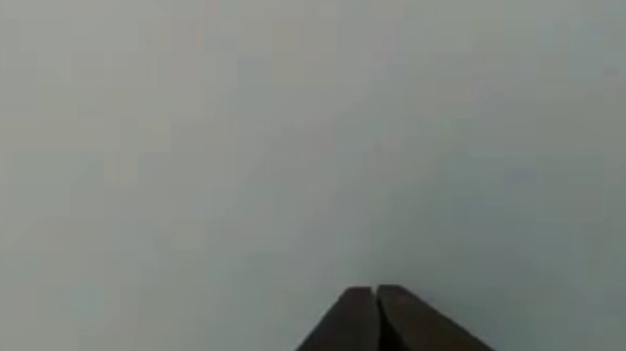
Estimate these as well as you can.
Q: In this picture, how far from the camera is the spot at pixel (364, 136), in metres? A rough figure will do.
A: Approx. 0.12 meters
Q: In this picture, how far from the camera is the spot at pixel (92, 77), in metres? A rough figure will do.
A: Approx. 0.12 meters
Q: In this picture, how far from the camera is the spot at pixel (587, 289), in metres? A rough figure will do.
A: Approx. 0.11 meters
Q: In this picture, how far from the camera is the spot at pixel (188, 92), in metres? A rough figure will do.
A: Approx. 0.12 meters
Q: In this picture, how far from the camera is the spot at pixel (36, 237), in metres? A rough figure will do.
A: Approx. 0.12 meters
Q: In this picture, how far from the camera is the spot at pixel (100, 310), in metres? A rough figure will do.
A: Approx. 0.12 meters
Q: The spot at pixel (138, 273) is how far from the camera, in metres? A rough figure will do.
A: Approx. 0.12 meters
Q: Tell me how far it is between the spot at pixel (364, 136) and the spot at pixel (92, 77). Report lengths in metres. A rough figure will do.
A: Approx. 0.05 meters
